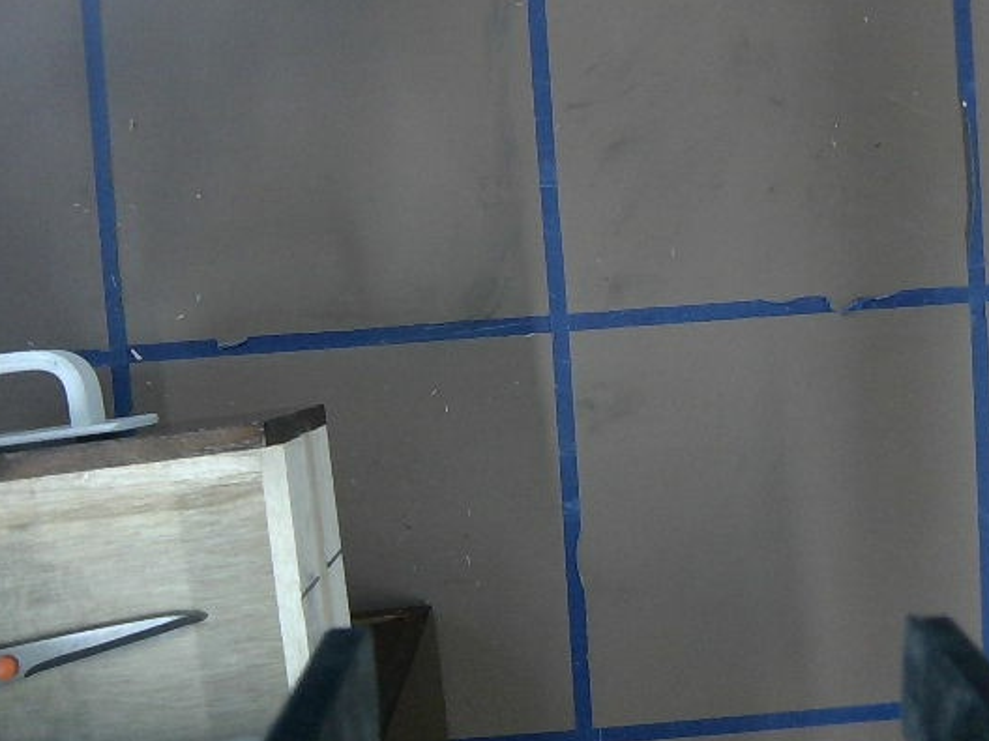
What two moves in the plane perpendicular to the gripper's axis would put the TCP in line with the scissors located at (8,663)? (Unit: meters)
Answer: left by 0.246 m and down by 0.104 m
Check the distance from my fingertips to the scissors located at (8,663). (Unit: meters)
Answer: 0.326 m
